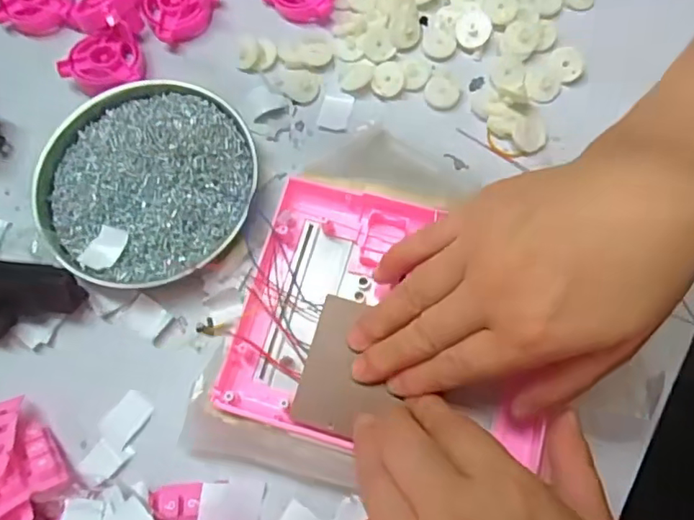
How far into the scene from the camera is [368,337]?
28.1 cm

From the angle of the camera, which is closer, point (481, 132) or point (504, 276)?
point (504, 276)

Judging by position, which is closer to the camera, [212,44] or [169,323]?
[169,323]

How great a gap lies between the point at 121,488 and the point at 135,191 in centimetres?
17.6

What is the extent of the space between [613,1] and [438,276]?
0.908 ft

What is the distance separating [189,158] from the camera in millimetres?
358

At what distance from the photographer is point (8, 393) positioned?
32.8 cm

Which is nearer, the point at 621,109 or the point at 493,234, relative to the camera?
the point at 493,234

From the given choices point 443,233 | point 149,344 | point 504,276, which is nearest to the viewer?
point 504,276

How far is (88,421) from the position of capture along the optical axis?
322 mm

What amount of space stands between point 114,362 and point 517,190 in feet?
0.820

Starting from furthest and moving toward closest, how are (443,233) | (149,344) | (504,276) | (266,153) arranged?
1. (266,153)
2. (149,344)
3. (443,233)
4. (504,276)

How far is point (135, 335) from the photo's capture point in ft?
1.106

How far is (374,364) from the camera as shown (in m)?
0.275

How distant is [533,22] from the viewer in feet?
1.263

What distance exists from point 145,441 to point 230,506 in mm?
61

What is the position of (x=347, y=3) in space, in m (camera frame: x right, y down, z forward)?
(0.000, -0.183, 0.401)

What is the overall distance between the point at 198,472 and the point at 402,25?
31.1 centimetres

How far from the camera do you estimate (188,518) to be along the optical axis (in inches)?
11.51

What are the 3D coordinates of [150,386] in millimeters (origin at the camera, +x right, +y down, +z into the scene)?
(-116, 74, 329)

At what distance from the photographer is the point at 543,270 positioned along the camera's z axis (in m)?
0.214

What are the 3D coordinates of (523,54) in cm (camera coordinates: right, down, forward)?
(11.8, -13.8, 37.6)

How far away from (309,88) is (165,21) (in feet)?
0.372
